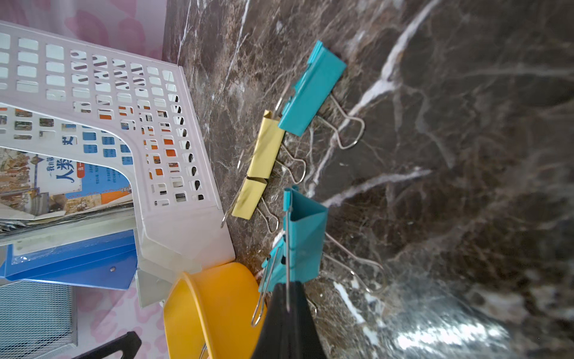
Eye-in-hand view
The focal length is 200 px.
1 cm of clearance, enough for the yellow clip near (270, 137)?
no
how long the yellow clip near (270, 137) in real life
approx. 4.9 cm
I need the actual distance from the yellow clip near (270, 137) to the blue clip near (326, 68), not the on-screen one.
approx. 6.5 cm
